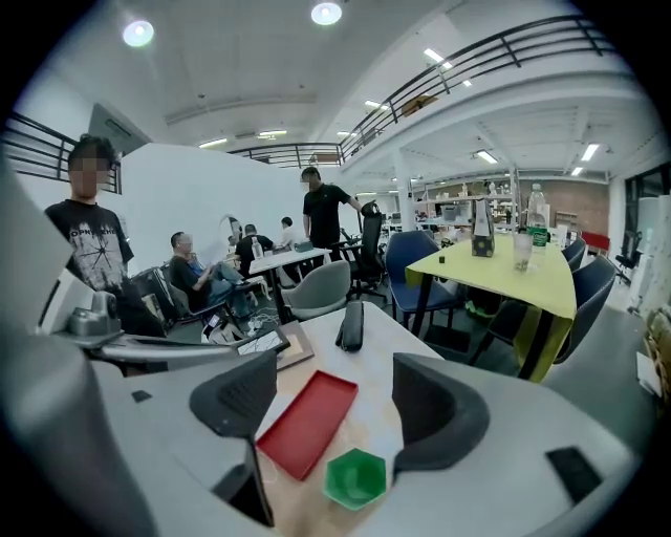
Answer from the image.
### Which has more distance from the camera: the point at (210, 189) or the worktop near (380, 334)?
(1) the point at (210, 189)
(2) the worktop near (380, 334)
1

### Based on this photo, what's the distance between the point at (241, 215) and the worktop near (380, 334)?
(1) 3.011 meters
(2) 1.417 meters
1

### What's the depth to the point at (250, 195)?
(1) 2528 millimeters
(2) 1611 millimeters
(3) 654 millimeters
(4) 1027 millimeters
1

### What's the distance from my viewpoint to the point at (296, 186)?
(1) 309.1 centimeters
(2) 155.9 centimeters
1

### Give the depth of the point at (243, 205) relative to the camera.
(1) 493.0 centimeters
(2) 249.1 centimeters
2

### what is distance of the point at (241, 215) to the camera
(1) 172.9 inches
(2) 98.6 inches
2

